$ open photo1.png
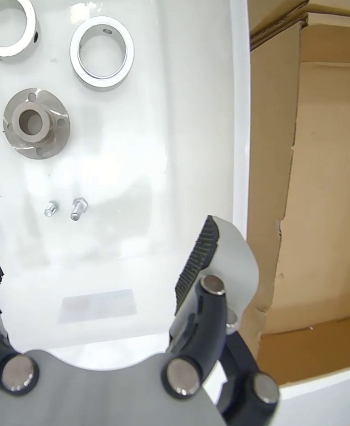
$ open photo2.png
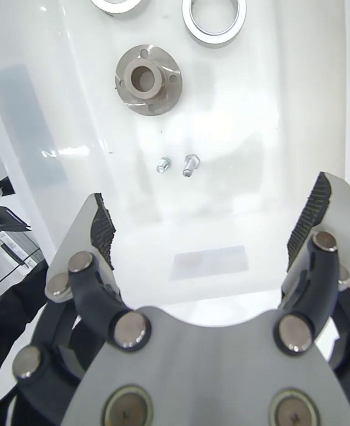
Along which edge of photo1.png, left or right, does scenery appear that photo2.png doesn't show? right
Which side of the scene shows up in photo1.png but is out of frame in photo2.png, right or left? right
